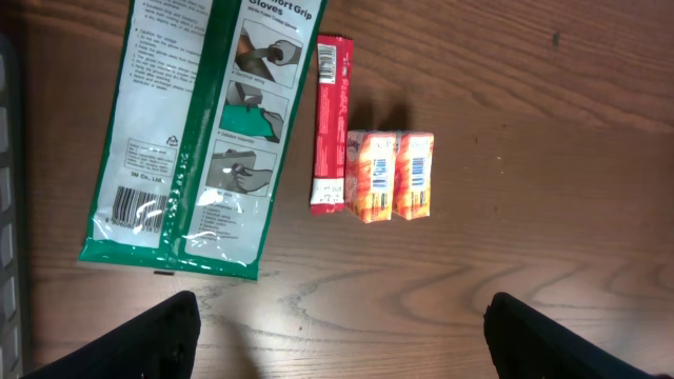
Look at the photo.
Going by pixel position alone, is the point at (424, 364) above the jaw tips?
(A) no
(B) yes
(A)
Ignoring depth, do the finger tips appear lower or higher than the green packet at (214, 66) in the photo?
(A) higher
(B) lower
(B)
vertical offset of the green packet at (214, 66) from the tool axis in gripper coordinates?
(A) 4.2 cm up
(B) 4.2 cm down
(A)
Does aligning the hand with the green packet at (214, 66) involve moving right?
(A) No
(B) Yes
(A)
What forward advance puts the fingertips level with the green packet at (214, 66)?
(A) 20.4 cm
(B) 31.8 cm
(A)
